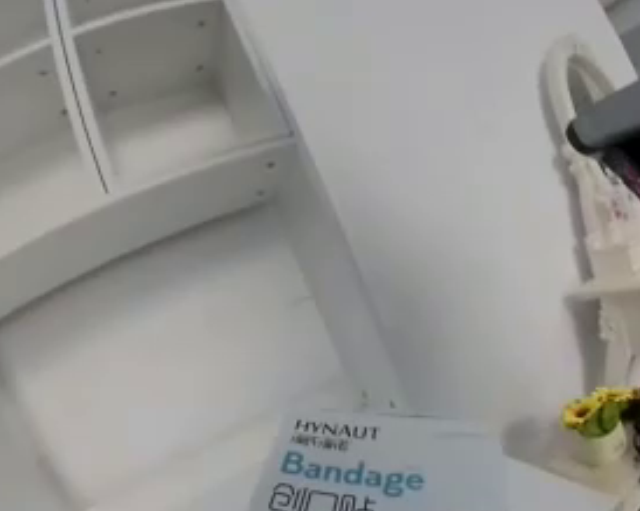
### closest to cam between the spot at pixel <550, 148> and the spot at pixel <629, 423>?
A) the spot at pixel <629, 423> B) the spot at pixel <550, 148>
A) the spot at pixel <629, 423>

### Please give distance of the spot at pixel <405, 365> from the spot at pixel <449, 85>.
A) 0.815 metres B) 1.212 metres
A) 0.815 metres

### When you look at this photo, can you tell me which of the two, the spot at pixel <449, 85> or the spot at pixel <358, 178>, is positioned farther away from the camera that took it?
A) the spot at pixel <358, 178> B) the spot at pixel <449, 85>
B) the spot at pixel <449, 85>

